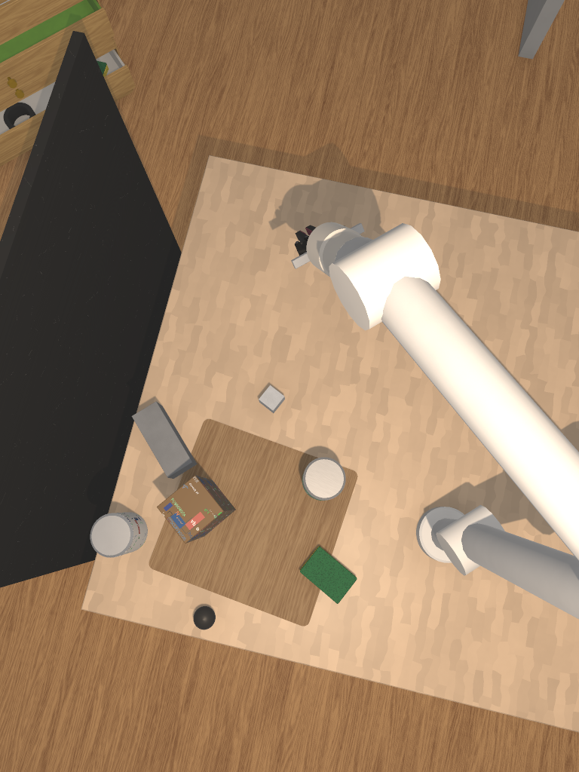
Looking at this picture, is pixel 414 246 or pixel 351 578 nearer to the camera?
pixel 414 246

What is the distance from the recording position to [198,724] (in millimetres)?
1794

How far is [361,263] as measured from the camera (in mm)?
562

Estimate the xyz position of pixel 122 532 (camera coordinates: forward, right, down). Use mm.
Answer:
(1010, -284, 250)

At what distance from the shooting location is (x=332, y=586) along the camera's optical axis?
42.10 inches

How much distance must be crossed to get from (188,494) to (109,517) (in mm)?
183

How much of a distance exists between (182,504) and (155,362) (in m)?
0.361

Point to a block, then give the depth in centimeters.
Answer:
(164,440), 108.9 centimeters

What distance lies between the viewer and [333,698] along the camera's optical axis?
5.927 ft

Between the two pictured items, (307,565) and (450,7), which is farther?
(450,7)

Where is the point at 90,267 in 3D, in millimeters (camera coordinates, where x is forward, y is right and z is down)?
(1237, -414, -248)

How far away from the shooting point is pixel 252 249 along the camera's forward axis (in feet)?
4.020

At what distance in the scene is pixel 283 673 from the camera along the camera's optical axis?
1.821 m

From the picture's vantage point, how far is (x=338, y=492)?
102.0cm

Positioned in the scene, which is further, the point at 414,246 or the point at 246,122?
the point at 246,122

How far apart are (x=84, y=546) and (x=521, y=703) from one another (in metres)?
1.109

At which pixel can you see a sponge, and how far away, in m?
(328, 574), 1.073 m

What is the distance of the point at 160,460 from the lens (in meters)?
1.082

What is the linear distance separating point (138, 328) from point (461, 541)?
1072mm
